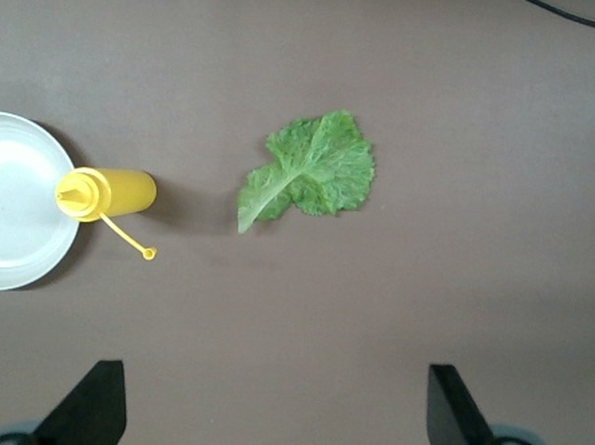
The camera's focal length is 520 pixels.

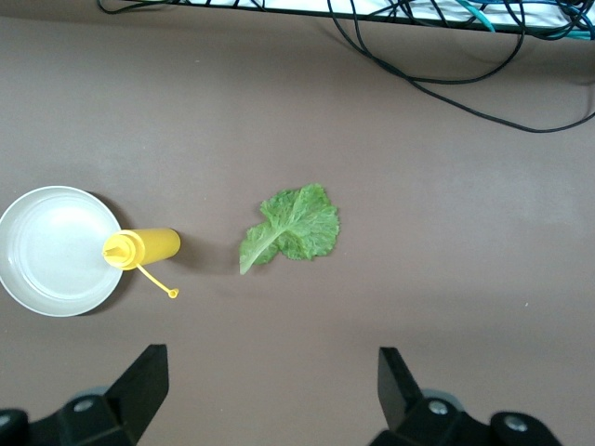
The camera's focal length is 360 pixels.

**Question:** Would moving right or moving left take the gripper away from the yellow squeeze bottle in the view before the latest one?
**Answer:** right

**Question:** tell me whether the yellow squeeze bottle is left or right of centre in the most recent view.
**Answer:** left

